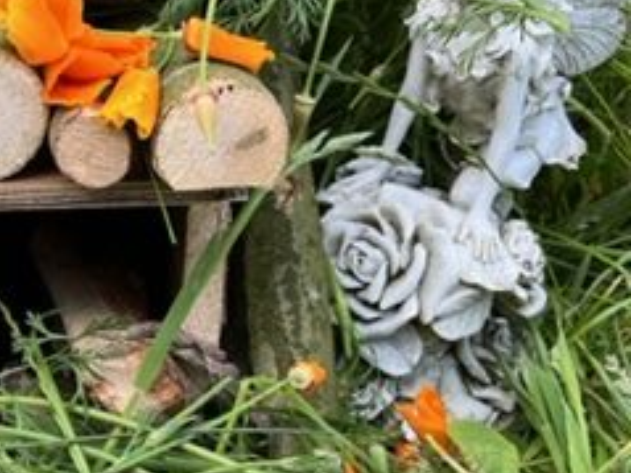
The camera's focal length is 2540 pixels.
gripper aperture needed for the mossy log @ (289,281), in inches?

1.3 in

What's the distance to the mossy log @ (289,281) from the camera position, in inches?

39.9 in

